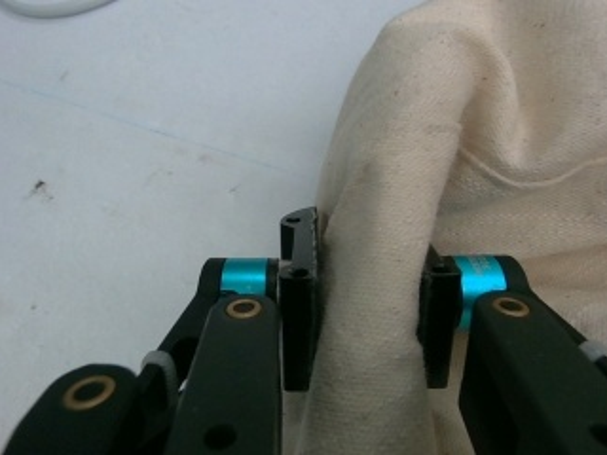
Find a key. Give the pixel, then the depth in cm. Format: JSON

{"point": null, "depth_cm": null}

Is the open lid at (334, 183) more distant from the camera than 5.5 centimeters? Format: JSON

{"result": null}

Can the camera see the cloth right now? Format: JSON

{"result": true}

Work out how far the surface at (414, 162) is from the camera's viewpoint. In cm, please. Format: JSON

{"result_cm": 8.8}

